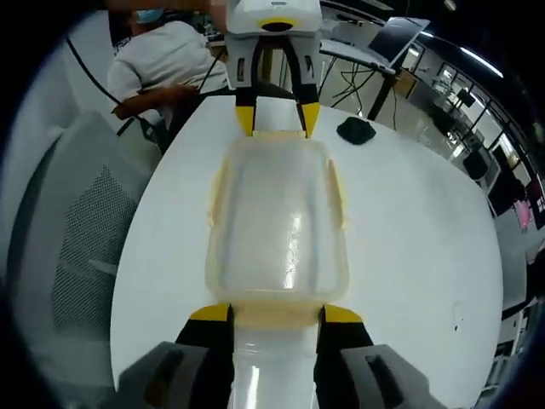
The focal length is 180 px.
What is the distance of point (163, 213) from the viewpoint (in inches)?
8.40

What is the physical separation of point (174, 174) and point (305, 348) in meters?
0.296

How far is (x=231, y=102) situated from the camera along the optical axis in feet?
1.119

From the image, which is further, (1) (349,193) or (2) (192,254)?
(1) (349,193)

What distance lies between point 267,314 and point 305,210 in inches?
4.12

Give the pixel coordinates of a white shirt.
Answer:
[162,60]

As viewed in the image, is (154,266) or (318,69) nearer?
(318,69)

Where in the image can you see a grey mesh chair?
(64, 256)

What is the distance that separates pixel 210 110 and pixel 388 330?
0.507 m

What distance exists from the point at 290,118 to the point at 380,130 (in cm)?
23.3

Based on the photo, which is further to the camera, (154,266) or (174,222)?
(174,222)

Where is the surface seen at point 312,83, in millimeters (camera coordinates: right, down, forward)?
(42, -143, 147)

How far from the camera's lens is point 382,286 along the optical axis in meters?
0.195

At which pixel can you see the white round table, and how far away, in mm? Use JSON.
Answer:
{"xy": [417, 230], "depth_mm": 238}

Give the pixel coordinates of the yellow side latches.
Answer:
(215, 192)

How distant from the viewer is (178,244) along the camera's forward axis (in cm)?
19.8

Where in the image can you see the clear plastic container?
(277,221)

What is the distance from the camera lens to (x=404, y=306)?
18.3cm

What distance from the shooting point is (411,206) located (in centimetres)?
25.9

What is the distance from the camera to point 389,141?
0.339 meters

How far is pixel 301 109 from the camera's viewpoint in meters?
0.169

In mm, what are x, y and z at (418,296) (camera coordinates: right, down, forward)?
(224, 121, 189)
